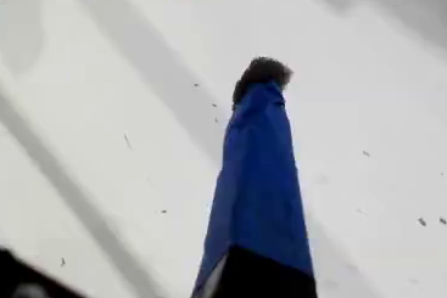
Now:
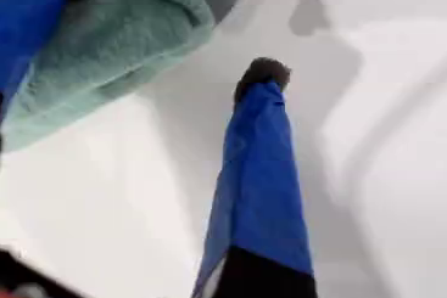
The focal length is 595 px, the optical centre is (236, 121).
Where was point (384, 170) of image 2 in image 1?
out of view
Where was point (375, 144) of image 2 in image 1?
out of view
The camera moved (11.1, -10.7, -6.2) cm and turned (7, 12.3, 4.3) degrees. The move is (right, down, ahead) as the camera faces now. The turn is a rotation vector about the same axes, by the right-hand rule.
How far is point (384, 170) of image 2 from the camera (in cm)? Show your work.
Match in image 1: out of view, so can't triangulate
Depth ≈ 19.0 cm
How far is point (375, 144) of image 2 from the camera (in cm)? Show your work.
Match in image 1: out of view, so can't triangulate
Depth ≈ 18.7 cm
